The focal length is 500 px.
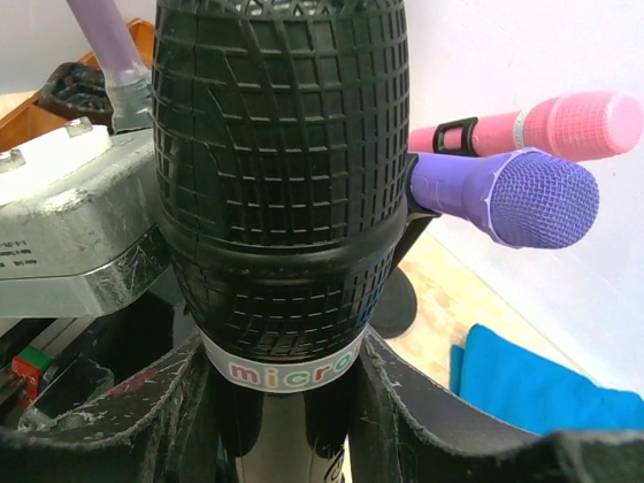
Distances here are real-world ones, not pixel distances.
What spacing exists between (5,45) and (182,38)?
0.594m

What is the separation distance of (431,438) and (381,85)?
1.91 inches

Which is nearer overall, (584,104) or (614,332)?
(584,104)

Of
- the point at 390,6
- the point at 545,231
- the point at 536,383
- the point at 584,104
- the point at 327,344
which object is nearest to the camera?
the point at 390,6

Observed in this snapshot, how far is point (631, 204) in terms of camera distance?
55.0cm

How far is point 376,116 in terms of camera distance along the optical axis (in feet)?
0.240

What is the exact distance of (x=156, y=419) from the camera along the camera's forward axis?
7.3cm

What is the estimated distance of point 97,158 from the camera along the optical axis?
0.322ft

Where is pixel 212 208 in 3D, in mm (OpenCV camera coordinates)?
(-17, -5, 76)

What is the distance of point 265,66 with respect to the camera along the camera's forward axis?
65 mm

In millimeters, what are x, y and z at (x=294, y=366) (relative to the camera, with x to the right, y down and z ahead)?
(-5, 24, 94)

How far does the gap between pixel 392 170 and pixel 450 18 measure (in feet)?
1.941

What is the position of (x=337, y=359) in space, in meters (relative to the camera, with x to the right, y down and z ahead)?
(0.003, 0.024, 0.099)

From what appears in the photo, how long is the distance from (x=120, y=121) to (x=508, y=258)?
608mm

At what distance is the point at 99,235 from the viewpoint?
8.5cm

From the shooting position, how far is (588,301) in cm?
61.3

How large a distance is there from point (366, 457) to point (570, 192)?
0.181m

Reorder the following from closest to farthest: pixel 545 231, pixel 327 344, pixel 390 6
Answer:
pixel 390 6 → pixel 327 344 → pixel 545 231

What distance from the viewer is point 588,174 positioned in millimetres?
235

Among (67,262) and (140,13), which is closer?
(67,262)

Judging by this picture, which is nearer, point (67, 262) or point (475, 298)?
point (67, 262)

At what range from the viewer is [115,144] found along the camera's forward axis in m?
0.107

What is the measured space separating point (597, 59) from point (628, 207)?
16.1cm
